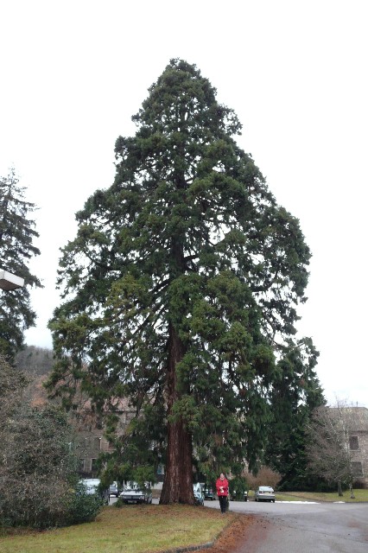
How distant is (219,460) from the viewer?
14.5 m

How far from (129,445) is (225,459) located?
3145 millimetres

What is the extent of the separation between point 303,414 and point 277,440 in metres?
1.54

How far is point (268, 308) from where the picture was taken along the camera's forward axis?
61.0 ft

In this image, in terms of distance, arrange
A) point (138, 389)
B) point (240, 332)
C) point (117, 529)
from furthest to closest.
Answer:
point (138, 389)
point (240, 332)
point (117, 529)

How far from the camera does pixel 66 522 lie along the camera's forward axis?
1340cm

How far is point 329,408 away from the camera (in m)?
45.2

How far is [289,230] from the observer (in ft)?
60.3

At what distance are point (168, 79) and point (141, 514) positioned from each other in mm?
16611

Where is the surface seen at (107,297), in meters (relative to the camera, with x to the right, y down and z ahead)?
(-2.52, 0.70, 16.23)

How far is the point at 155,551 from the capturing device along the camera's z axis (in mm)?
8641

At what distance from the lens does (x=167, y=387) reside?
16.7 meters

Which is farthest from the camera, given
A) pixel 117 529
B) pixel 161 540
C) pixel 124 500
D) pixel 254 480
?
pixel 254 480

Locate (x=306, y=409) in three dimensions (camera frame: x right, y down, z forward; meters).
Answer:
(4.35, 4.75, 17.52)

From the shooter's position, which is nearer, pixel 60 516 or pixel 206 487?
pixel 60 516

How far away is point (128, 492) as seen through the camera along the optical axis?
26.4 metres

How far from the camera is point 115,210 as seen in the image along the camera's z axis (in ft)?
62.2

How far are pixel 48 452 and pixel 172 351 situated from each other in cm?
570

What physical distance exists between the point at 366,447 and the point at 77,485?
45.4 meters

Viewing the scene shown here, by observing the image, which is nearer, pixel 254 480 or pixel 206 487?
pixel 206 487

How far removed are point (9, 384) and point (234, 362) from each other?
24.1 ft

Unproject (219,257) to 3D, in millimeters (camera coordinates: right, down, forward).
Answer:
(1231, -638, 16906)
